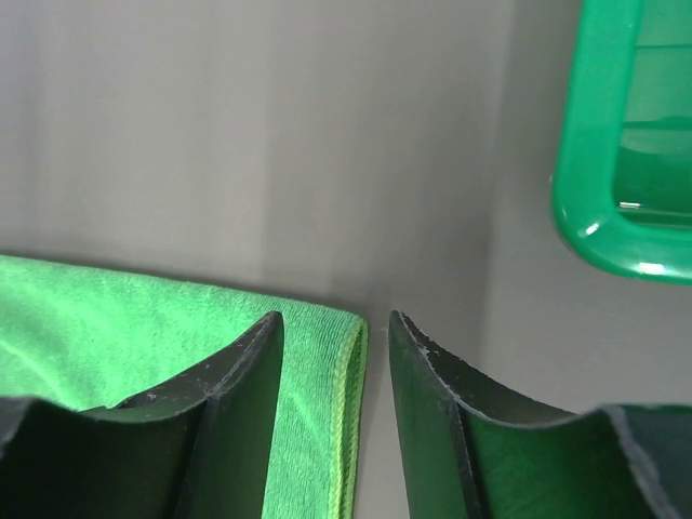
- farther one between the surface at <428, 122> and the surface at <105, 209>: the surface at <105, 209>
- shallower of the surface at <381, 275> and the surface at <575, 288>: the surface at <575, 288>
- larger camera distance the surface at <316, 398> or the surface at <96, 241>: the surface at <96, 241>
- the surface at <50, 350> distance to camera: 24 cm
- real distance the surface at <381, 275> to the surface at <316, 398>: 6 cm
